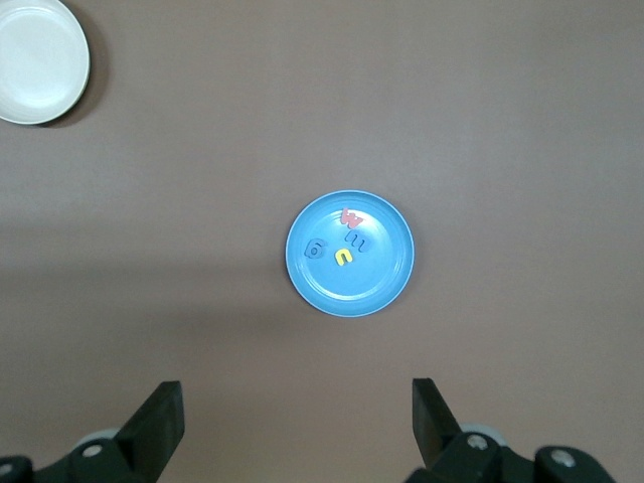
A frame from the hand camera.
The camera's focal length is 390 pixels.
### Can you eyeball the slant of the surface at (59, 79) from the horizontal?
~0°.

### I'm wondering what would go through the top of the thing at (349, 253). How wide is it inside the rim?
~18 centimeters.

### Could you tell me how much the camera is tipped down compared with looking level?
~85°.

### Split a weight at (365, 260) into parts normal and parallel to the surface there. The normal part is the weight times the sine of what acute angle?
~89°.

